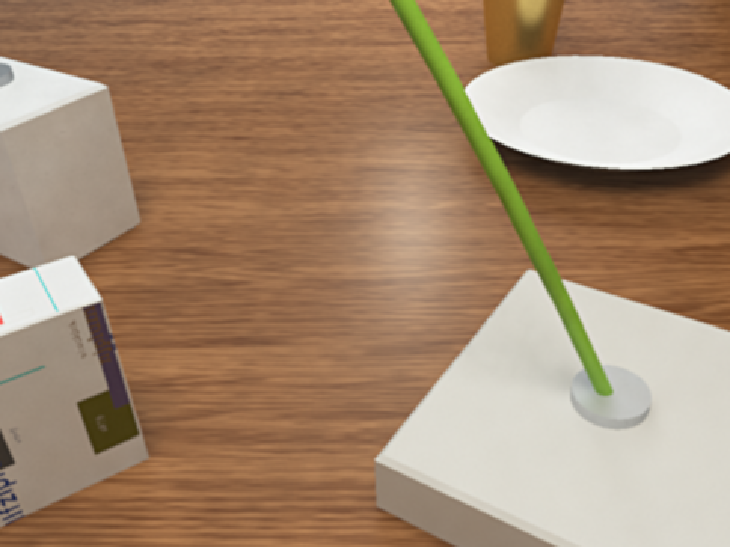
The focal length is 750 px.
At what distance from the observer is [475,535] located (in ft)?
0.774

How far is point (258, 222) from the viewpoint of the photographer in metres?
0.422

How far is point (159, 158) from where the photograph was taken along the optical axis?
0.491m

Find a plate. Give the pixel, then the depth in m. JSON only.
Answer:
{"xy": [610, 113], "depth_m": 0.518}

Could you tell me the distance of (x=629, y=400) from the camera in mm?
253

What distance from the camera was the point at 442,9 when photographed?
2.455 ft

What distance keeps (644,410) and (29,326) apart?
0.198m

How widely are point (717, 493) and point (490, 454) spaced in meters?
0.070

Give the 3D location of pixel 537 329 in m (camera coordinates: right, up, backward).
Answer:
(0.068, -0.022, -0.293)

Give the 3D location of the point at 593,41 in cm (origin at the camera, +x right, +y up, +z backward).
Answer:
(20.3, 20.7, -65.7)

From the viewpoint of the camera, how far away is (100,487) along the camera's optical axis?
275 millimetres

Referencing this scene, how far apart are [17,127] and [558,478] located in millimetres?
275

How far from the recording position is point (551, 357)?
27.9cm

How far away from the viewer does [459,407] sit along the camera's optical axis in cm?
26.1

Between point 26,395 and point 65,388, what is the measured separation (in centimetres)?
1.2
